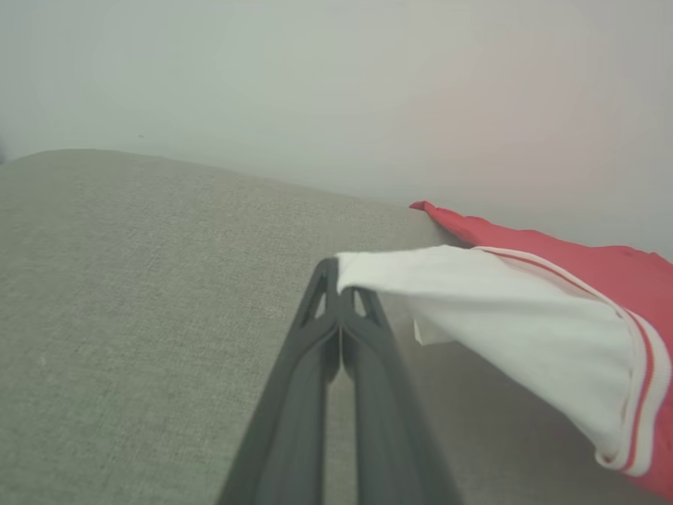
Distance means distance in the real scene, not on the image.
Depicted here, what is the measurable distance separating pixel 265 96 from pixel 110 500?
0.492 metres

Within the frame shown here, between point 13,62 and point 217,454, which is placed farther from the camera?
point 13,62

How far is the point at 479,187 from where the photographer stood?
22.38 inches

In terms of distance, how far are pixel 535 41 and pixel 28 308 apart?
1.886ft

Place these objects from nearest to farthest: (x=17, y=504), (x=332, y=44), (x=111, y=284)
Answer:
(x=17, y=504) < (x=111, y=284) < (x=332, y=44)

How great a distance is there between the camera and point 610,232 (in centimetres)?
59.1

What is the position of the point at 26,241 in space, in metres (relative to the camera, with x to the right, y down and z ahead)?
(-0.225, -0.008, 0.271)

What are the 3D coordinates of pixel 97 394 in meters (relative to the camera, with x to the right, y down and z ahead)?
(-0.122, 0.073, 0.193)

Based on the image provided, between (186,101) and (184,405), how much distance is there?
1.585 feet

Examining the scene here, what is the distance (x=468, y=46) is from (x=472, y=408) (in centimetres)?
44.0

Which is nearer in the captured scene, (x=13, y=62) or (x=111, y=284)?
(x=111, y=284)

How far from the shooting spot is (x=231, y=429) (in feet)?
0.619

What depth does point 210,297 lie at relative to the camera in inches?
9.92

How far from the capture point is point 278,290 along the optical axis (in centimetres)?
26.7

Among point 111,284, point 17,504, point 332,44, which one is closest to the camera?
point 17,504

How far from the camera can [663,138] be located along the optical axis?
0.488m

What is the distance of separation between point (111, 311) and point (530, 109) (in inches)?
21.14

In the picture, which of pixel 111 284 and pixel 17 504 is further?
pixel 111 284

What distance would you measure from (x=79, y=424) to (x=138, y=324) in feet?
0.201

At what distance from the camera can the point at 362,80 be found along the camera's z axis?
0.495m

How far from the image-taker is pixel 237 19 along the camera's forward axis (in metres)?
0.469

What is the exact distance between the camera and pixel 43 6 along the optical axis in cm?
48.6

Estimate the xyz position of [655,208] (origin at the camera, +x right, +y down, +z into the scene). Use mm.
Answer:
(520, -71, 555)
